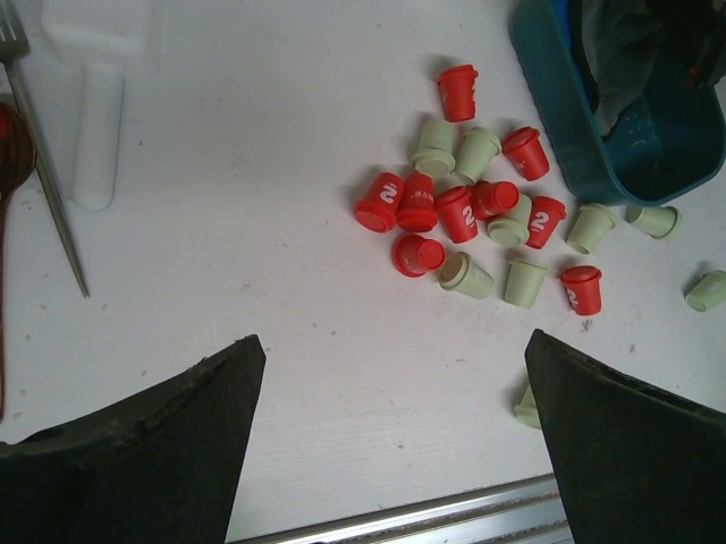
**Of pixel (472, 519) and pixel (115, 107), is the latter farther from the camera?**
nope

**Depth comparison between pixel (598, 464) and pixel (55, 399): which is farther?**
pixel (55, 399)

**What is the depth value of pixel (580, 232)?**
about 433 mm

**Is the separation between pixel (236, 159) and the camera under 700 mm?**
yep

